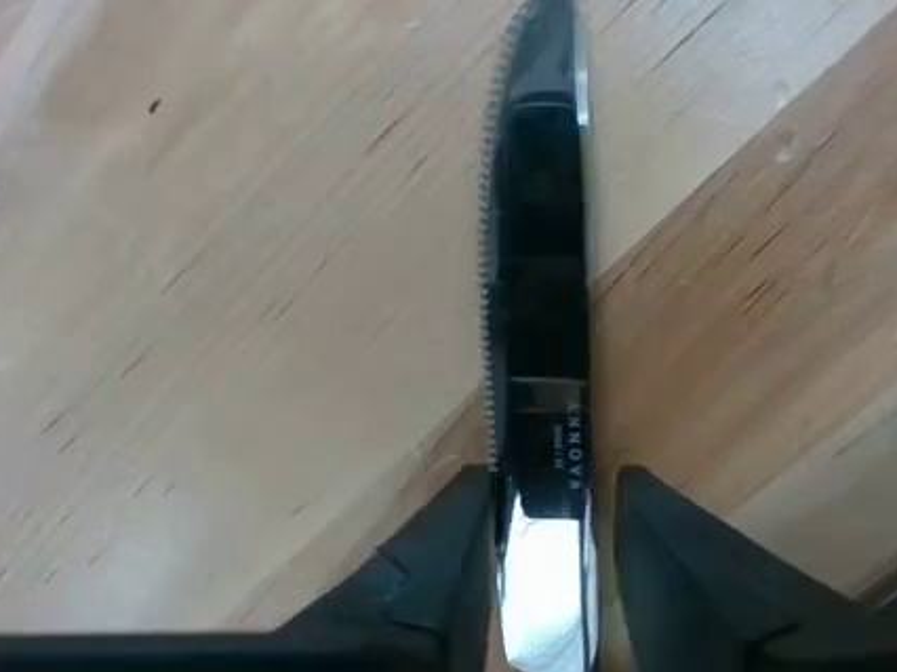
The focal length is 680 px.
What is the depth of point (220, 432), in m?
0.089
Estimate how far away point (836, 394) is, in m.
0.087
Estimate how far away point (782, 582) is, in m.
0.068
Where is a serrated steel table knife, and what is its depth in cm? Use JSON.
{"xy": [540, 112], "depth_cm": 7.3}
